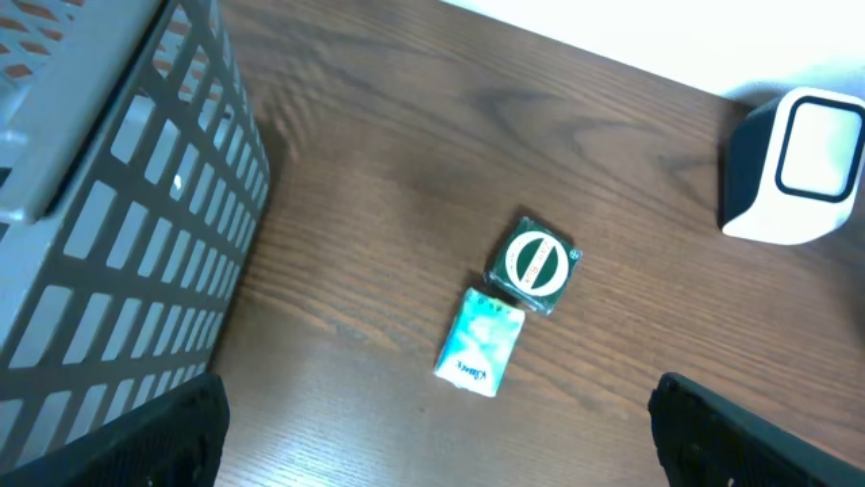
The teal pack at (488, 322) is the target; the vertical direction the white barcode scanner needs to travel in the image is down.
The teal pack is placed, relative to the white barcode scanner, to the left in this shot.
